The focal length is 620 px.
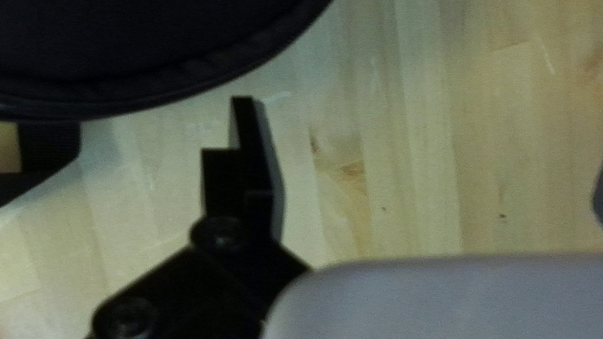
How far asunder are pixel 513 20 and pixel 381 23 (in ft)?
0.28

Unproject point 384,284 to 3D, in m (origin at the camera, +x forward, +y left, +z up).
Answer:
(0.081, -0.010, -0.014)

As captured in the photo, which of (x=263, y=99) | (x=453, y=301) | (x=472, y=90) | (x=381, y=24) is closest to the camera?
(x=453, y=301)

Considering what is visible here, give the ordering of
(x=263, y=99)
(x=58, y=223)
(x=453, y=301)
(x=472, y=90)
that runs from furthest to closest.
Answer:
(x=472, y=90) > (x=263, y=99) > (x=58, y=223) > (x=453, y=301)

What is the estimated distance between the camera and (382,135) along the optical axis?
33.1cm

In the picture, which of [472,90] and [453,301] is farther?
[472,90]

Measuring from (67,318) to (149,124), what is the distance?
0.10 meters

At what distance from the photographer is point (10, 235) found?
0.25m

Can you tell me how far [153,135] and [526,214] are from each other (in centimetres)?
23.4

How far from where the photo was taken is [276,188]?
11.3 cm

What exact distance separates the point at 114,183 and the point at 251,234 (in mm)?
176

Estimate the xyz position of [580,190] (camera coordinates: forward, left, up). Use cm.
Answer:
(41.1, -16.3, -1.1)

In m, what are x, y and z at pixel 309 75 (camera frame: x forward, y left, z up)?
(0.301, -0.004, 0.045)

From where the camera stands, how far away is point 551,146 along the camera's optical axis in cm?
39.0

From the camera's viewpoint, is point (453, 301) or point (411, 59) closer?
point (453, 301)

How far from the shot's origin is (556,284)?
8.4cm

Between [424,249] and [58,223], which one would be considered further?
[424,249]

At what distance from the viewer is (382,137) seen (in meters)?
0.33

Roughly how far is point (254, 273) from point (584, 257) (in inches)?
1.75

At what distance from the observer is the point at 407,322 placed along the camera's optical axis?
0.251ft

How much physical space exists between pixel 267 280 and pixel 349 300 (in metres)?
0.02

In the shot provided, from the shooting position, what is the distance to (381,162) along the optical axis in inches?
13.16

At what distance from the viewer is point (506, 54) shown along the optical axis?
35.7 centimetres
